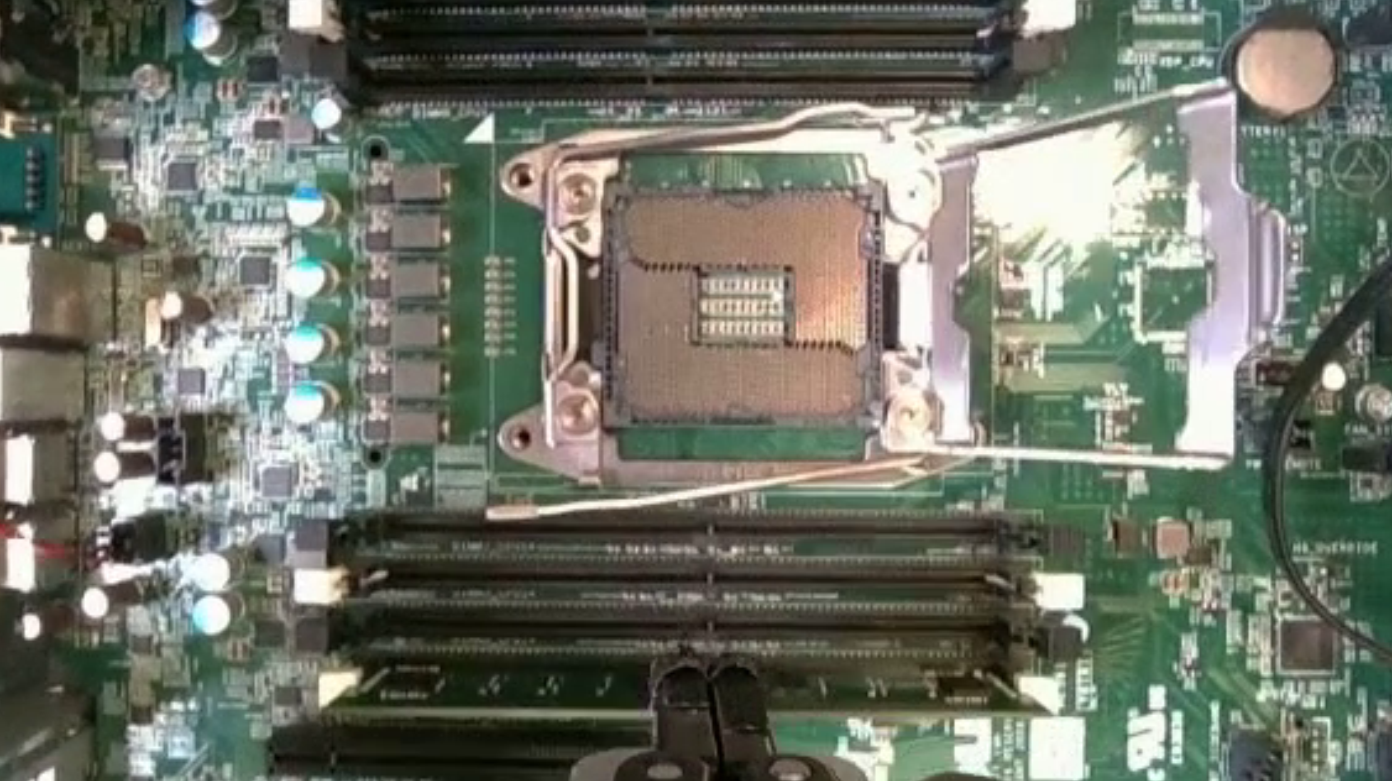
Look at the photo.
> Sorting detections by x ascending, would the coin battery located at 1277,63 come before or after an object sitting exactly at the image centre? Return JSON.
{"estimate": "after"}
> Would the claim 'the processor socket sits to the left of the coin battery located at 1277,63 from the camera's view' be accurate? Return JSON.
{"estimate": "yes"}
